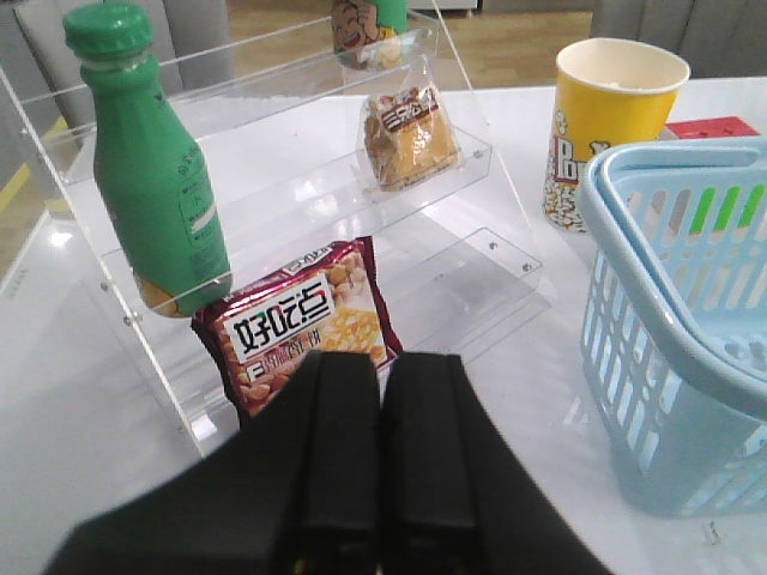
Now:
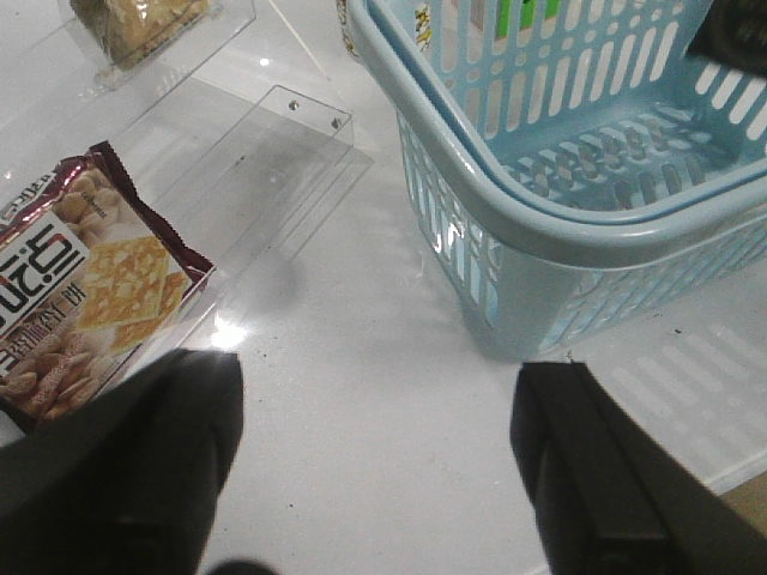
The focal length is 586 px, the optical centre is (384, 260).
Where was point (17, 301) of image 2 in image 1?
[281, 329]
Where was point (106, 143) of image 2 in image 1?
[369, 237]
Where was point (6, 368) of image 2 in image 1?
[255, 375]
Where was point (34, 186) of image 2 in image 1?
[314, 253]
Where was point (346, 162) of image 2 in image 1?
[527, 301]
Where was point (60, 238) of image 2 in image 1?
[322, 294]
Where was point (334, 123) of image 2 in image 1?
[525, 267]
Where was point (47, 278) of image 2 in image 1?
[304, 319]
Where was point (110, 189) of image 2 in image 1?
[362, 270]
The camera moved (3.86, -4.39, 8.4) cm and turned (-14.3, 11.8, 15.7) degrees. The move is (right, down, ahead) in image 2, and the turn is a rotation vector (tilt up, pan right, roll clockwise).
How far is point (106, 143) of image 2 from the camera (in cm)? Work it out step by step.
Same point in image 1: (369, 237)
Lens distortion: small
With the camera's turn undone = (369, 237) rotated by (14.3, -11.8, -15.7) degrees = (216, 107)
Shift in x = 216 - 106 = 110 px
Pixels from centre = 216 - 384 = -168 px
Depth = (focal length × move right - pixels from centre × move ahead) / shift = (586 × 3.86 - (-168) × 8.4) / 110 = (2261.96 - (-1411.2)) / 110 = 3673.16 / 110 = 33.4 cm
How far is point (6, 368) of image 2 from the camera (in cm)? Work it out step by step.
Same point in image 1: (255, 375)
Lens distortion: small
With the camera's turn undone = (255, 375) rotated by (14.3, -11.8, -15.7) degrees = (145, 280)
Shift in x = 145 - 6 = 139 px
Pixels from centre = 145 - 384 = -239 px
Depth = (focal length × move right - pixels from centre × move ahead) / shift = (586 × 3.86 - (-239) × 8.4) / 139 = (2261.96 - (-2007.6)) / 139 = 4269.56 / 139 = 30.7 cm
